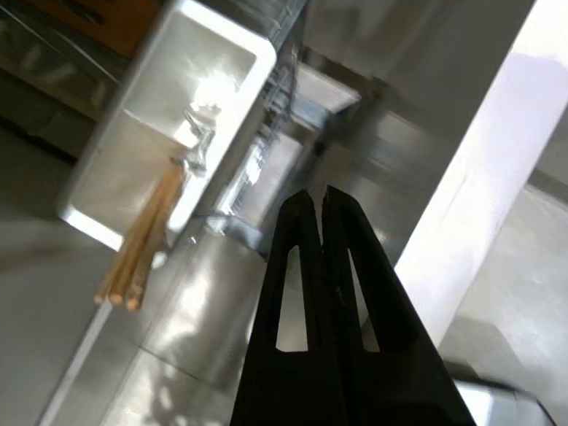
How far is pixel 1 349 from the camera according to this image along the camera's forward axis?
32.4cm

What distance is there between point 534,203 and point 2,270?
86.3cm

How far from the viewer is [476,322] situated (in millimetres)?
902

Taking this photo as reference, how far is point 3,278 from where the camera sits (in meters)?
0.294

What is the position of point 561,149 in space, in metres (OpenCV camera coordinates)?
(0.420, -0.096, 0.729)

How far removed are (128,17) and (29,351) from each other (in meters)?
0.270

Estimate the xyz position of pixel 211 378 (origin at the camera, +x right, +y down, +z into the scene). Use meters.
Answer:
(-0.150, 0.339, 0.963)

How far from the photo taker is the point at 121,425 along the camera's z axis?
99.5 cm

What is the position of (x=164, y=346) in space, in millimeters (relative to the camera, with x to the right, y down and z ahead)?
(-245, 271, 956)

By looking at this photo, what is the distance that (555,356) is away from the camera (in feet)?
2.952

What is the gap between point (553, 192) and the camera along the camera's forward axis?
872mm

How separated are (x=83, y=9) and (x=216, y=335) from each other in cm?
70.8

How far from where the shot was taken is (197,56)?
1.144 ft

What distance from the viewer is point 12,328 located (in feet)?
1.081

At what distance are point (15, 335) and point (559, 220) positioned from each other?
0.887m

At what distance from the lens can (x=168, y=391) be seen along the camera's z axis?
3.196ft

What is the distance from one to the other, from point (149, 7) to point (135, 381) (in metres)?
0.823

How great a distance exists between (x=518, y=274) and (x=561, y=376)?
220 millimetres
